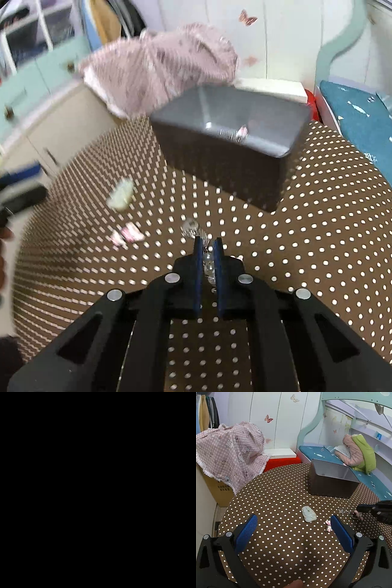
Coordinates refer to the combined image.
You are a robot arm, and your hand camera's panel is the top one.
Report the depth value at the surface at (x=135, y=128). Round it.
31 centimeters
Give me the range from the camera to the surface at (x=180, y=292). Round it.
7 centimeters
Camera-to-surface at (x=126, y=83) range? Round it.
71 centimeters
